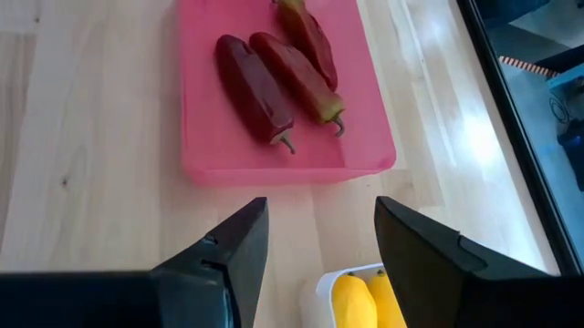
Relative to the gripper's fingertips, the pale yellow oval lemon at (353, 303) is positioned two inches right, five inches down and three inches forward.
